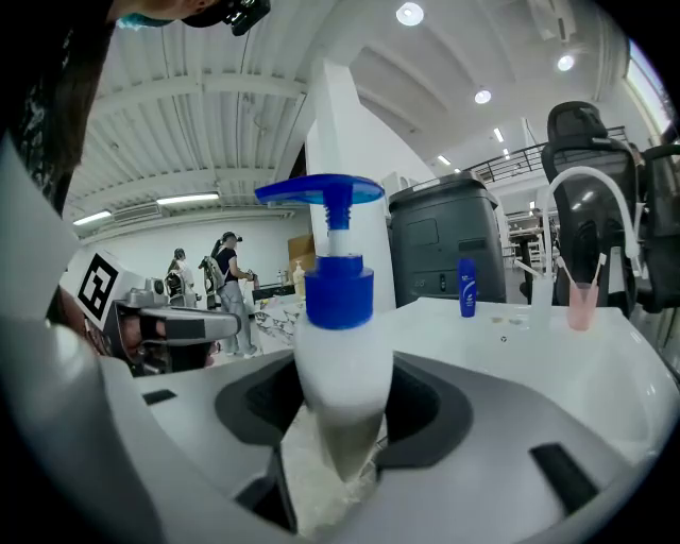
Q: Is the white pump bottle @ (340, 362) or is the spot at pixel (425, 139) the farther one from the camera?
A: the spot at pixel (425, 139)
Q: Can you tell how far the spot at pixel (282, 175) is from the camera, in metres? Roughly is fine.
A: ~2.5 m
Q: Where along the depth axis is the spot at pixel (383, 165), counting from the camera, in metres? Roughly is fine.
A: ~2.1 m
Q: Okay, the spot at pixel (276, 347) versus the spot at pixel (468, 355): which one's closer to the camera?
A: the spot at pixel (468, 355)
Q: Tell me the distance from the viewpoint to the spot at pixel (239, 351). In metres, please. Roughly is fine.
A: ~1.9 m
Q: how far between the spot at pixel (276, 347) and the white pump bottle @ (340, 362)
In metres, please. Roughly is fine.
A: ~0.9 m
Q: Quick check: how far is the spot at pixel (282, 175) from the spot at pixel (333, 354), in metres? Roughly is fine.
A: ~3.1 m
